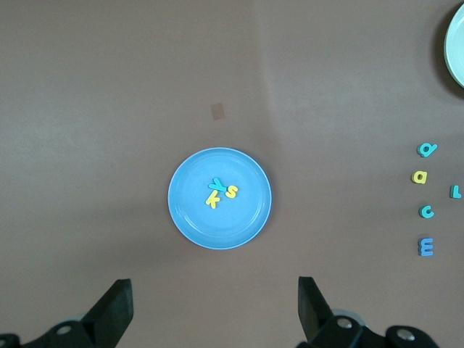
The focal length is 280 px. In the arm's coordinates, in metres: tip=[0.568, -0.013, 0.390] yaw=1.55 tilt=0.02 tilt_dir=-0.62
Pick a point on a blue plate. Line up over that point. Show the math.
Blue plate: at (226, 226)
Spot straight below the gripper: (232, 187)
Error right in the picture ≈ -0.012 m
Error up in the picture ≈ -0.078 m
Picture right, in the arm's axes = (cos(yaw), sin(yaw)) = (cos(1.55), sin(1.55)) = (0.021, 1.000)
Picture up, in the arm's axes = (-sin(yaw), cos(yaw)) = (-1.000, 0.021)
Move = error right * picture right + error up * picture up = -0.012 * (0.021, 1.000) + (-0.078) * (-1.000, 0.021) = (0.078, -0.014) m
Goal = tip + move = (0.568, -0.013) + (0.078, -0.014) = (0.646, -0.027) m
Distance to move = sqrt(0.078^2 + (-0.014)^2) = 0.079 m
Lined up before the move (within 0.02 m)? 0.079 >= 0.02, so no
